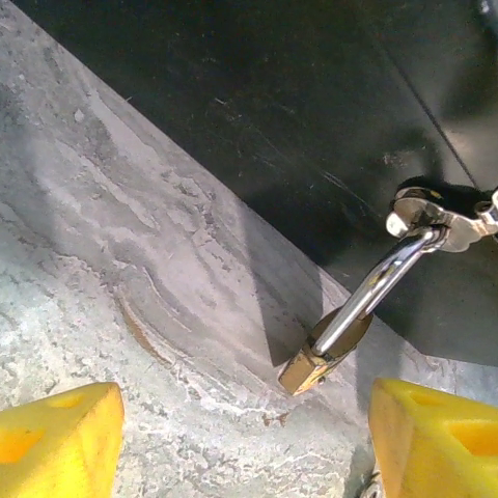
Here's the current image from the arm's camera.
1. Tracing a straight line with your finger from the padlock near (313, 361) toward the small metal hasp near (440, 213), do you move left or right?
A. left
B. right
B
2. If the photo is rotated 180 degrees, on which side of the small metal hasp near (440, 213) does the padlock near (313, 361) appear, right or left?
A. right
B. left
A
